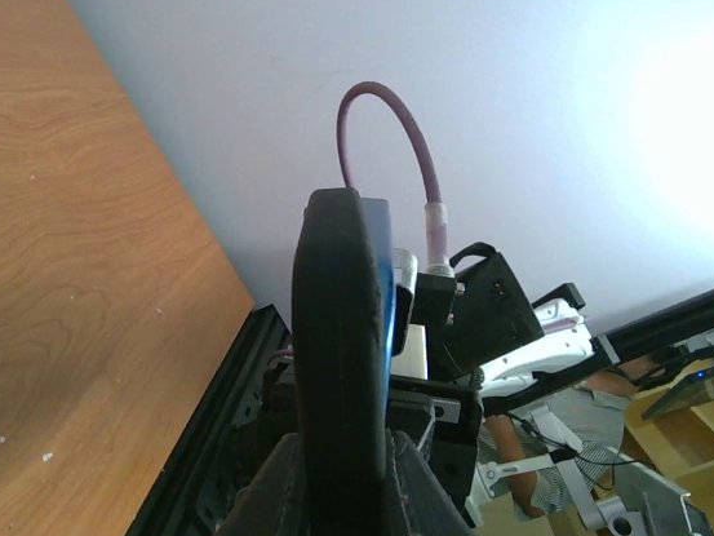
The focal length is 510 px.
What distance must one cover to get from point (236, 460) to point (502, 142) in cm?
51.6

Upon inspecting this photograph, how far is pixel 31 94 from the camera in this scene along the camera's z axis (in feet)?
1.51

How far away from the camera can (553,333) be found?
0.46 metres

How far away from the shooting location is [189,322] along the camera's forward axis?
21.28 inches

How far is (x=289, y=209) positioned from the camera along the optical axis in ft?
2.40

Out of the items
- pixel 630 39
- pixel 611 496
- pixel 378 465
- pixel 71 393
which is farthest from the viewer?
pixel 611 496

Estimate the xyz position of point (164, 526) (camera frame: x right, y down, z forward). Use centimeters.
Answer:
(-14.6, 19.6, 37.0)

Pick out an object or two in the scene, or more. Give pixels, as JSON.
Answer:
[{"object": "blue-edged phone", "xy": [384, 252]}]

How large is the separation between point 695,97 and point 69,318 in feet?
2.47

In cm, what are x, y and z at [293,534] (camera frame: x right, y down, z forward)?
(-0.8, 3.3, 6.1)

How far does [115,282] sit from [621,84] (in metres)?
0.64

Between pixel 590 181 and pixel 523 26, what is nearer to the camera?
pixel 523 26

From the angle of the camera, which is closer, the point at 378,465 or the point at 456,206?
the point at 378,465

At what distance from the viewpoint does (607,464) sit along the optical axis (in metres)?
0.84

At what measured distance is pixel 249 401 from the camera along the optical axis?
56.4cm

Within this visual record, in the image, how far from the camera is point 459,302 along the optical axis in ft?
0.97

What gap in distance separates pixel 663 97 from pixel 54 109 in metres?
0.71

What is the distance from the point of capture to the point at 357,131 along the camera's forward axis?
69.4 cm
